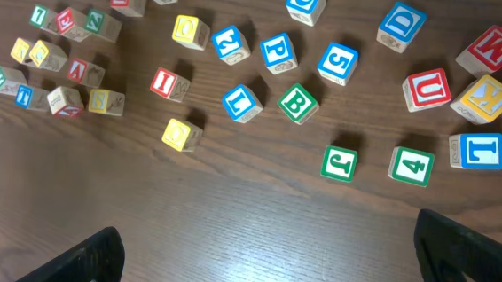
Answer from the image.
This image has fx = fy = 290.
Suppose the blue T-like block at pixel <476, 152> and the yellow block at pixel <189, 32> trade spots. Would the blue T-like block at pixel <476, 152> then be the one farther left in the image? yes
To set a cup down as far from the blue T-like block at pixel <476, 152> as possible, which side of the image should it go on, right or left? left
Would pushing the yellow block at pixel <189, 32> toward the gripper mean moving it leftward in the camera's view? no
